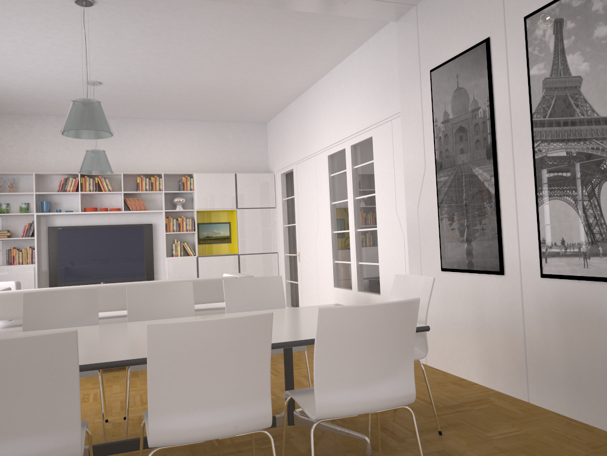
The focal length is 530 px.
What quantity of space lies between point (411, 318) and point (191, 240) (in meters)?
7.64

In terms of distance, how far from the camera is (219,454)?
3.00 m

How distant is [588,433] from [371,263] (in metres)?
3.41

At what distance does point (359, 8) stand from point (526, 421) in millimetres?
3688

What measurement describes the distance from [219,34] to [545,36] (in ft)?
11.6

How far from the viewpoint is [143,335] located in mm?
2840

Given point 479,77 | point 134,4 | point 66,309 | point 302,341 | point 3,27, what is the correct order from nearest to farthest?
1. point 302,341
2. point 66,309
3. point 479,77
4. point 134,4
5. point 3,27

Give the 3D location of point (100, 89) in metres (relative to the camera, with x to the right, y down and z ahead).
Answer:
(-2.92, -1.83, 7.56)

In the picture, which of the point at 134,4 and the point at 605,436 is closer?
the point at 605,436

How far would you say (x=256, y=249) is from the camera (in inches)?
377

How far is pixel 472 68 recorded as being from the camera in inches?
162

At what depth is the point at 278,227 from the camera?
9550 millimetres

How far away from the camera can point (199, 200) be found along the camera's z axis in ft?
30.5

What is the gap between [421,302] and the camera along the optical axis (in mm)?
3308

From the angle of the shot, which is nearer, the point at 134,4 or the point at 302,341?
the point at 302,341

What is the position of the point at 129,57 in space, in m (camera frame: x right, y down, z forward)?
(-2.11, -1.92, 6.37)

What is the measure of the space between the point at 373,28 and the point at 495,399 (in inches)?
157

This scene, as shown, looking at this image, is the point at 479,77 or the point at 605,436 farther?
the point at 479,77

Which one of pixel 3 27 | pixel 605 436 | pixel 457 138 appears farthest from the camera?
pixel 3 27

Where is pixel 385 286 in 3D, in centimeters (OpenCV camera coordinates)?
(92, 78, 590)

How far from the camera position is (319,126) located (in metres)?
7.66

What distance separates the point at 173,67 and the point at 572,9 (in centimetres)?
494

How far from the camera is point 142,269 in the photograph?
9101 millimetres
